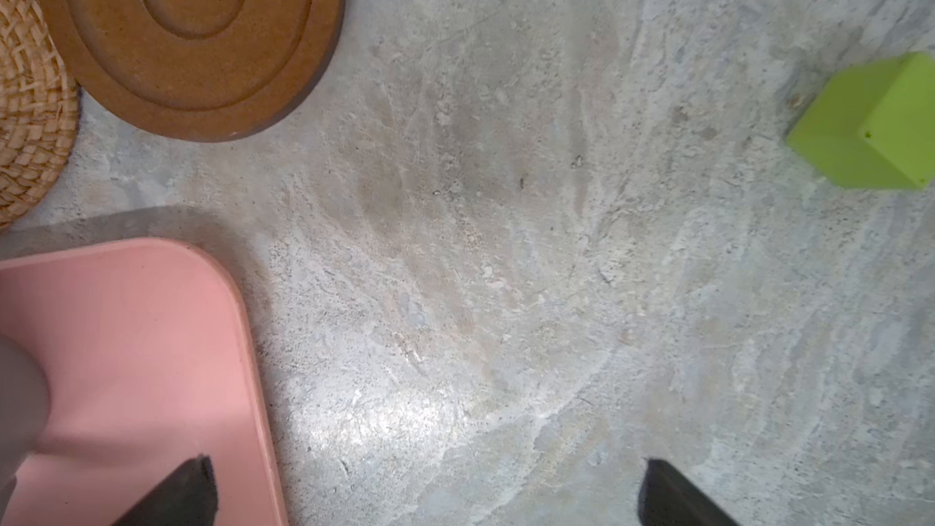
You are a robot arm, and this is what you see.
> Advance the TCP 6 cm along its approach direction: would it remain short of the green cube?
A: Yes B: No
A
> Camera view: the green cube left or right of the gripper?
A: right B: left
A
